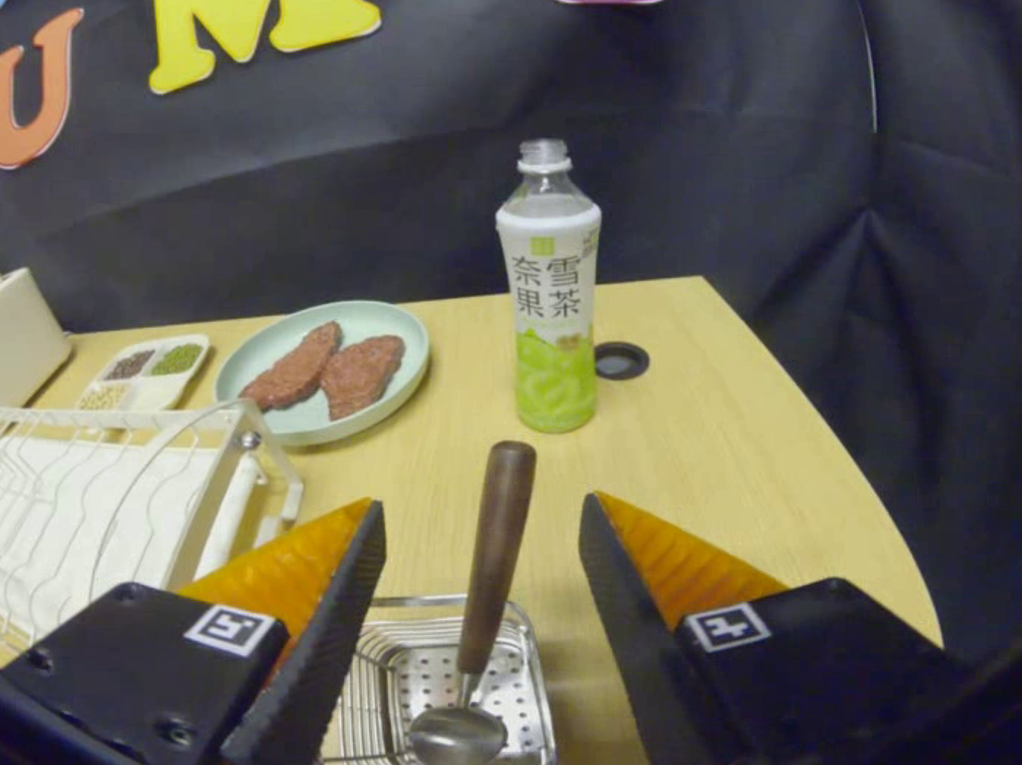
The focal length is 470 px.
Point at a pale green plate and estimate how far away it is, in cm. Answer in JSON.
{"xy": [371, 318], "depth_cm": 47.3}
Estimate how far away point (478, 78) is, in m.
0.49
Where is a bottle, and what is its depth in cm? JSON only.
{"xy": [546, 215], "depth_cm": 23.4}
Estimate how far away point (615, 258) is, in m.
0.60
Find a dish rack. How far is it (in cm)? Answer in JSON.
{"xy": [129, 500], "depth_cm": 24.8}
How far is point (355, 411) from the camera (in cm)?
33.7
